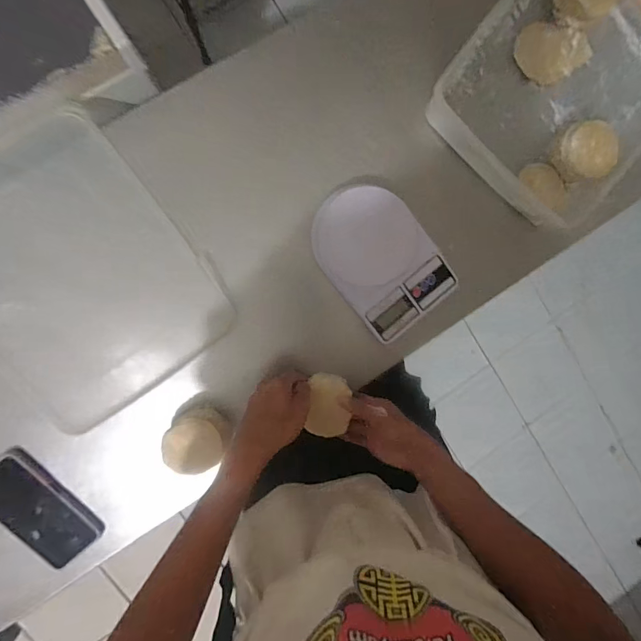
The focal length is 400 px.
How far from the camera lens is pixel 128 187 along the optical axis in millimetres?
548

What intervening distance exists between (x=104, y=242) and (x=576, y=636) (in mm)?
689

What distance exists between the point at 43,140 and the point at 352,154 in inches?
15.81

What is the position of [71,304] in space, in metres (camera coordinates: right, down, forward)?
(-0.329, -0.023, 0.565)

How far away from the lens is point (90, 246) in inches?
21.97

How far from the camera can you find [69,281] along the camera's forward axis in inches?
22.01

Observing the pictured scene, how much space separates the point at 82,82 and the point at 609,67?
0.750 meters

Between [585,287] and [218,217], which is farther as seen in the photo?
[585,287]

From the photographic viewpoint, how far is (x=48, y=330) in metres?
0.564

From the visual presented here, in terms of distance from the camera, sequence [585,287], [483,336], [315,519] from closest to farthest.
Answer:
[315,519] → [585,287] → [483,336]

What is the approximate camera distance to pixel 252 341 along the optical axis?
620mm

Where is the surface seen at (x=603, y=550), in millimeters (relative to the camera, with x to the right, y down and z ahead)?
(1189, 961, 1630)

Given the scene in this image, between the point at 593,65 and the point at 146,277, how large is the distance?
74.0 centimetres

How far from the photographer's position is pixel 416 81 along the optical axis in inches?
21.64

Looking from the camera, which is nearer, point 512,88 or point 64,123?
point 64,123

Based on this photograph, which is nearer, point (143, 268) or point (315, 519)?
point (315, 519)

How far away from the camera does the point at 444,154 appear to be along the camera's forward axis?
58.7 centimetres

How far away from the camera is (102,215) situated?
0.554 meters

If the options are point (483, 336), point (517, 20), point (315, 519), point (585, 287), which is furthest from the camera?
point (483, 336)

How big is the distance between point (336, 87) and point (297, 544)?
1.975 ft

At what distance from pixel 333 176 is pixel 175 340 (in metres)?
0.339

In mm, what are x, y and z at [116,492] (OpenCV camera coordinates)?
(-290, 245, 612)

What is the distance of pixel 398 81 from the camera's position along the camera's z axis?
0.554 m
